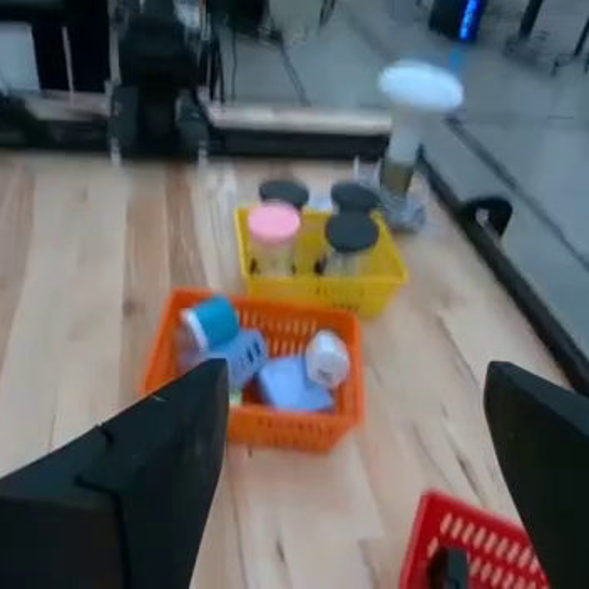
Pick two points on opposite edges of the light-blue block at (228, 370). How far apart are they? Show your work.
Physical size ~ 3.6 cm
Endpoints: (219, 347), (237, 392)
Apparent size = sqrt((237 - 219)**2 + (392 - 347)**2) = 48 px
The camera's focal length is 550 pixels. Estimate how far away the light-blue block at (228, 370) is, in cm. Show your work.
Depth = focal length * physical size / apparent size = 550 * 3.6 / 48 = 41.2 cm
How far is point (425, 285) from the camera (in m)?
0.591
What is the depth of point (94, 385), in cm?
42.4
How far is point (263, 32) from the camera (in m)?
3.651
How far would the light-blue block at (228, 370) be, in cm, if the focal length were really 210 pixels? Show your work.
Depth = focal length * physical size / apparent size = 210 * 3.6 / 48 = 15.8 cm
